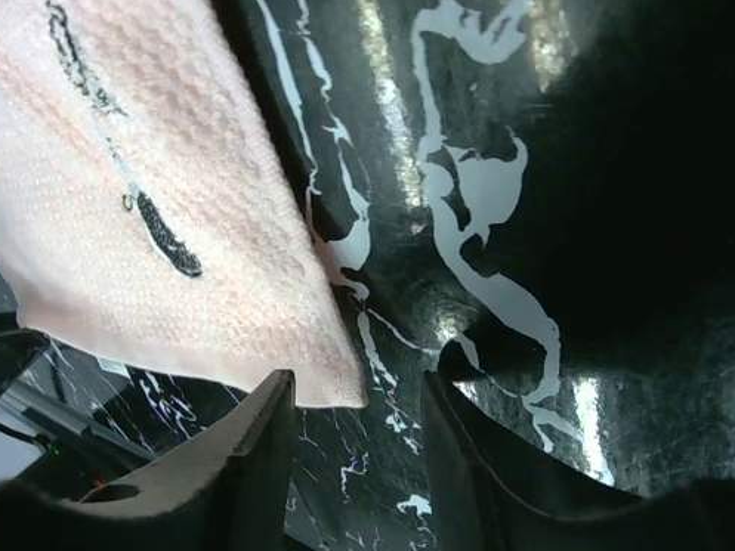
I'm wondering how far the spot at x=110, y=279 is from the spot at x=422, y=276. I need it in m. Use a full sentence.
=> The Euclidean distance from the spot at x=422, y=276 to the spot at x=110, y=279 measures 0.147m.
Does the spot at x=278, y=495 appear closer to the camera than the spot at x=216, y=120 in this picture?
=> yes
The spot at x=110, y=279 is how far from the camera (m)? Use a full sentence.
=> The scene depth at the spot at x=110, y=279 is 0.227m.
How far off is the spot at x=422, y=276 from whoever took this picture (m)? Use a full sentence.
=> Along the camera's viewing axis, the spot at x=422, y=276 is 0.134m out.
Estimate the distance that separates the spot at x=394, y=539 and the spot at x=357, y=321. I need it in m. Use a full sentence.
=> The 3D distance between the spot at x=394, y=539 and the spot at x=357, y=321 comes to 0.118m.
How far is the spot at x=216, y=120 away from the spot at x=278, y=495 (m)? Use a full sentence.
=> distance from the spot at x=216, y=120 to the spot at x=278, y=495 is roughly 0.087m
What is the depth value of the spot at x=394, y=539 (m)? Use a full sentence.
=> From the lens, the spot at x=394, y=539 is about 0.228m away.
